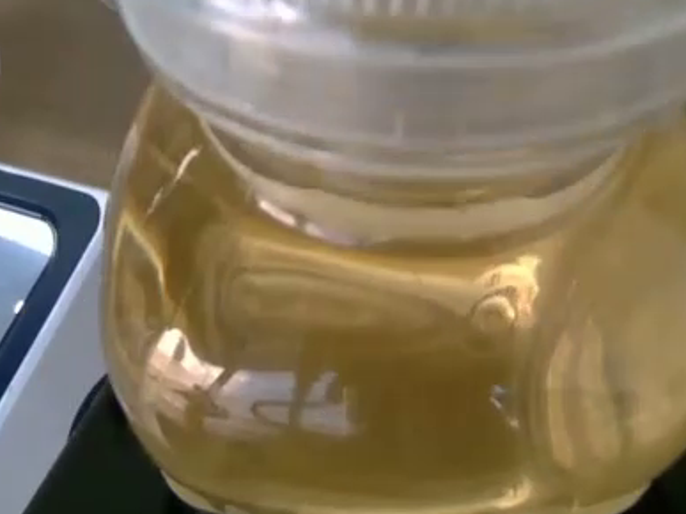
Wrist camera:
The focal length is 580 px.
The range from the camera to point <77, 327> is 15.8 centimeters.
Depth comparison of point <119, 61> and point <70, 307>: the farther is point <119, 61>.
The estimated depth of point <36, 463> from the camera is 15.4 centimeters.
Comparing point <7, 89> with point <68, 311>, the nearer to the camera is point <68, 311>.
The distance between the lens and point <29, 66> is 33.0 centimeters.
